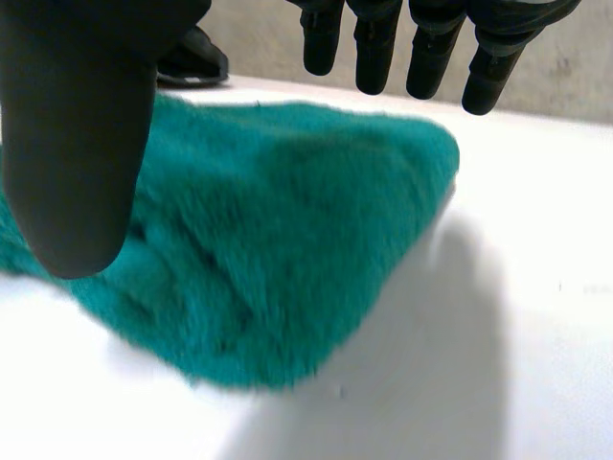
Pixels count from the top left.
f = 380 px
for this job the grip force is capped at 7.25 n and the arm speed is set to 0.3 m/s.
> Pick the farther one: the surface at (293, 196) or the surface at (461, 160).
surface at (461, 160)
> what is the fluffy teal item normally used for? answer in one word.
drying
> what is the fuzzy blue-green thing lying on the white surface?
it's a towel.
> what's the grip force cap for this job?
the grip force is capped at 7.25 n.
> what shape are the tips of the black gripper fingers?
the fingertips are rounded.
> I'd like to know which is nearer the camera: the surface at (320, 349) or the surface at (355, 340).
surface at (320, 349)
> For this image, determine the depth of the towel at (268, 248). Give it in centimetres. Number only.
10.6
